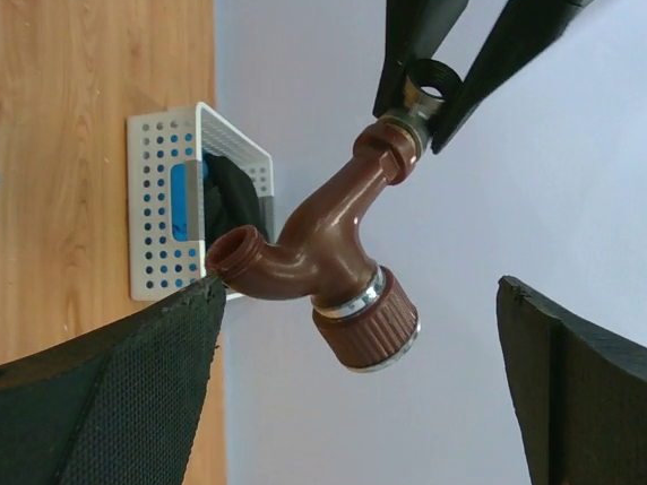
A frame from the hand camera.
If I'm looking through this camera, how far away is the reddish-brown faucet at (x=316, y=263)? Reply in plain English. 169 mm from the camera.
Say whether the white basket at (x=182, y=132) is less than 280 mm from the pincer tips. nope
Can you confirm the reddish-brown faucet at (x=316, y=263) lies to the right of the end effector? nope
